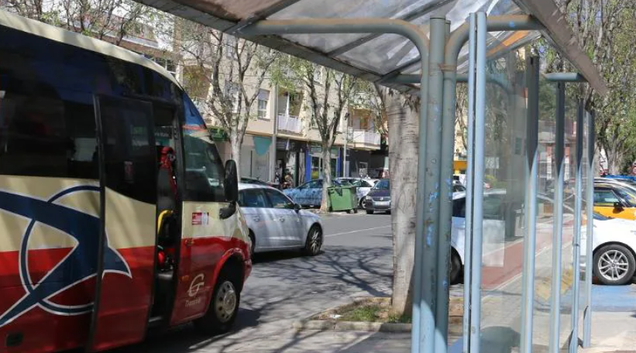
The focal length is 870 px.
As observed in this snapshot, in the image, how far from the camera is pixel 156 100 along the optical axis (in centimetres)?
818

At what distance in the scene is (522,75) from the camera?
4340 mm

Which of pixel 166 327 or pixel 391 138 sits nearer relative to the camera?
pixel 166 327

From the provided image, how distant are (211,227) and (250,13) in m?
4.71

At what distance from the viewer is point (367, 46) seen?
16.9 ft

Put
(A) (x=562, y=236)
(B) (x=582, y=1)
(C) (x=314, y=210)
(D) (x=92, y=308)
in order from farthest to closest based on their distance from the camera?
1. (C) (x=314, y=210)
2. (B) (x=582, y=1)
3. (D) (x=92, y=308)
4. (A) (x=562, y=236)

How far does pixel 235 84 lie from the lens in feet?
94.4

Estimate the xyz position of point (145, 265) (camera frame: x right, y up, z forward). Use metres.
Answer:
(-1.48, -0.76, 7.67)

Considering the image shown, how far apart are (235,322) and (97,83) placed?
12.1 feet

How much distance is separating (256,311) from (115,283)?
4015mm

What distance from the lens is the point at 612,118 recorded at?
33626mm

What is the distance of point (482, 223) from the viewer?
3.34 meters

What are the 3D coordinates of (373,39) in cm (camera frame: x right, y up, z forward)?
(32, 79, 497)

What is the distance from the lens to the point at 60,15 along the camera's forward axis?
78.3ft

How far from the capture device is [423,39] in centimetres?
386

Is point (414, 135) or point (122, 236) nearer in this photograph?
point (122, 236)

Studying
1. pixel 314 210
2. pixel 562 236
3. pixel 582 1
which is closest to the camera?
pixel 562 236

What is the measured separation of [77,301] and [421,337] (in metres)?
4.07

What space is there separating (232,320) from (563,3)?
10.7 m

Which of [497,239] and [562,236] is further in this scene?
[562,236]

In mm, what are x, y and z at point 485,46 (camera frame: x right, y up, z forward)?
(662, 514, 3379)

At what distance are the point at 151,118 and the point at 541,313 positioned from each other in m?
4.38

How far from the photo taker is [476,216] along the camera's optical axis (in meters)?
3.29
